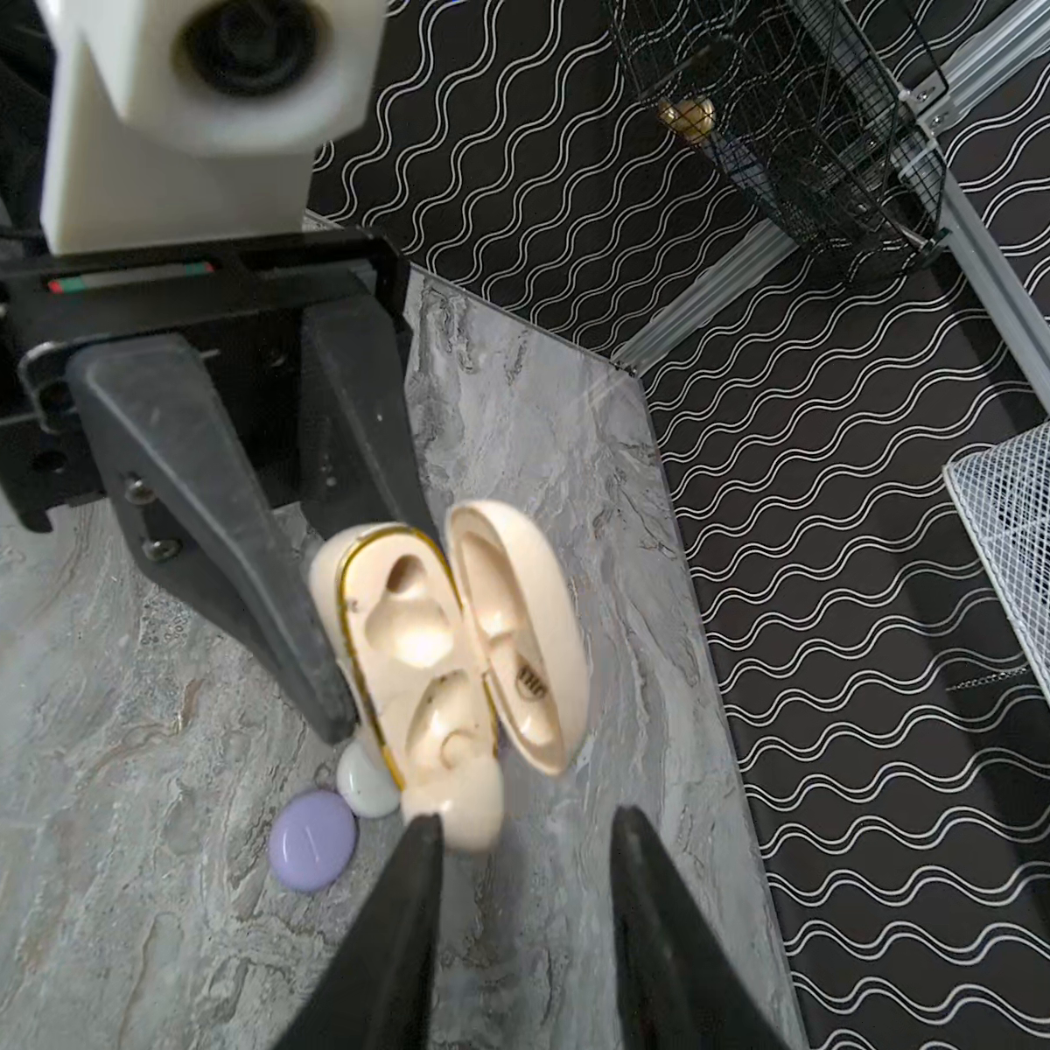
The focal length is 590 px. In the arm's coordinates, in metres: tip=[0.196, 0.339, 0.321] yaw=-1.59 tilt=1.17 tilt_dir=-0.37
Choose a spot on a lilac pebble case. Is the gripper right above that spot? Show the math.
Lilac pebble case: pixel (313, 842)
Where the gripper would land: (484, 850)
Gap right in the picture ≈ 0.080 m, ignoring height (the point only appears left of the landing spot because of the viewpoint)
Gap up in the picture ≈ 0.028 m
Picture right, in the arm's axes = (cos(yaw), sin(yaw)) = (cos(-1.59), sin(-1.59)) = (-0.019, -1.000)
Picture up, in the arm's axes = (-sin(yaw), cos(yaw)) = (1.000, -0.019)
Move = gap right × picture right + gap up × picture up = 0.080 × (-0.019, -1.000) + 0.028 × (1.000, -0.019) = (0.026, -0.081) m
New position = tip + move = (0.196, 0.339) + (0.026, -0.081) = (0.222, 0.258) m
Distance to move = √(0.026² + (-0.081)²) = 0.085 m
Lined up (within 0.02 m)? 0.085 ≥ 0.02, so no
